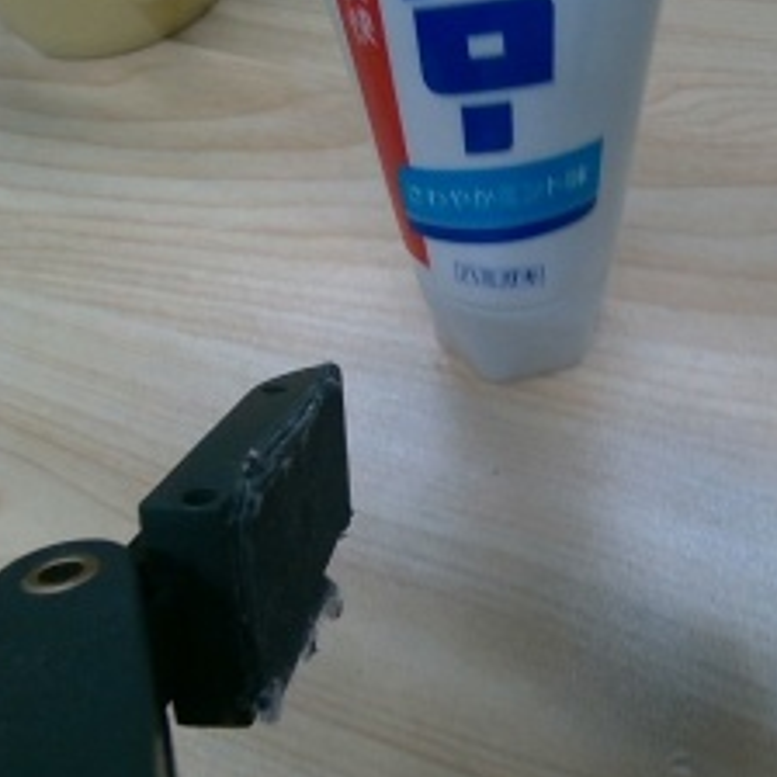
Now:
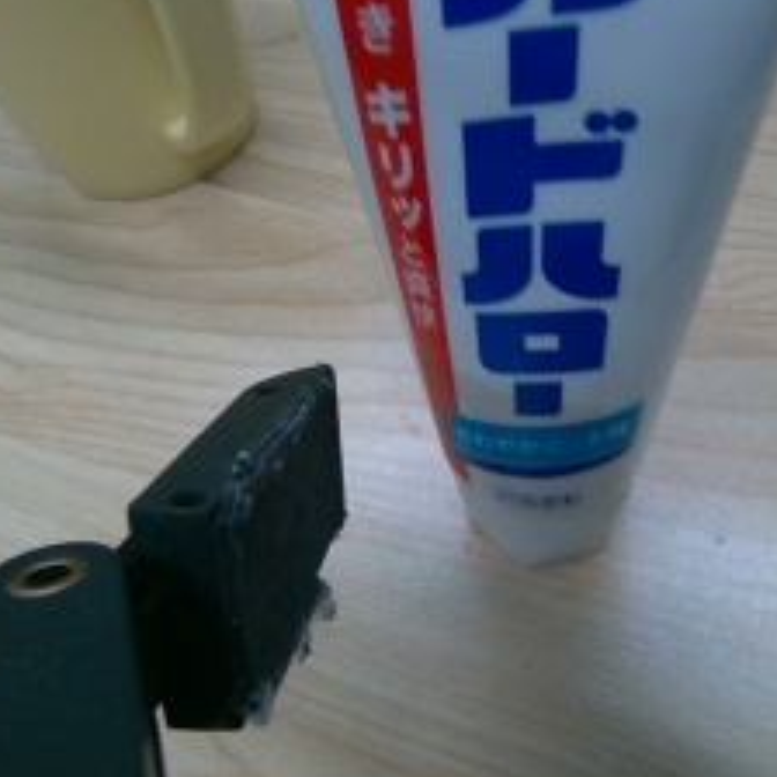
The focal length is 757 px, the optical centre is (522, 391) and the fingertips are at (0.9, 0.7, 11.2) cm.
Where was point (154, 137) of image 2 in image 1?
out of view
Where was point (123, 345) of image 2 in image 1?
[85, 191]
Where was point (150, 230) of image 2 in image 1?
[114, 86]
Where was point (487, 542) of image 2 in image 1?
[455, 359]
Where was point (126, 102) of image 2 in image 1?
out of view
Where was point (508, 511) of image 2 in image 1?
[471, 299]
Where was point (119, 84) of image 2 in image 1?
out of view
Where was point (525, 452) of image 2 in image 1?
[480, 208]
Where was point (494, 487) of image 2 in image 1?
[453, 263]
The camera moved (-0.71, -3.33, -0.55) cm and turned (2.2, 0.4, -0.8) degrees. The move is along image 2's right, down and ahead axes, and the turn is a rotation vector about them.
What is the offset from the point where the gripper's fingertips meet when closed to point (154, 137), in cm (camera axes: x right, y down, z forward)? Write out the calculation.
Same point in image 1: out of view, so can't triangulate
Depth by eye ≈ 21.5 cm
Right of the camera = (x − centre x) × depth / focal length = (154 − 522) × 21.5 / 757 = -10.5 cm
Down from the camera = (y − centre y) × depth / focal length = (137 − 391) × 21.5 / 757 = -7.2 cm
Offset = (right, down, depth) − fingertips = (-10.5, -7.2, 21.5) − (0.9, 0.7, 11.2) = (-11.4, -7.9, 10.3) cm
Is that point where the fingertips would close? no
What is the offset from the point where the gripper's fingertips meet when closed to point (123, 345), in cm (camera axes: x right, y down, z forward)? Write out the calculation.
Same point in image 1: (85, 191)
Lens distortion: small
Without the rotation = (85, 191) rotated by (-2.2, -0.4, 0.8) degrees = (85, 215)
Shift in y = 215 − 345 = -130 px
Pixels from centre = 215 − 391 = -176 px
Depth = (focal length × move down − pixels from centre × move ahead) / shift = (757 × (-3.33) − (-176) × (-0.55)) / (-130) = (-2520.81 − 96.8) / (-130) = -2617.61 / (-130) = 20.1 cm
Right of the camera = (x − centre x) × depth / focal length = (123 − 522) × 20.1 / 757 = -10.6 cm
Down from the camera = (y − centre y) × depth / focal length = (345 − 391) × 20.1 / 757 = -1.2 cm
Offset = (right, down, depth) − fingertips = (-10.6, -1.2, 20.1) − (0.9, 0.7, 11.2) = (-11.5, -1.9, 8.9) cm
Is that point where the fingertips would close? no
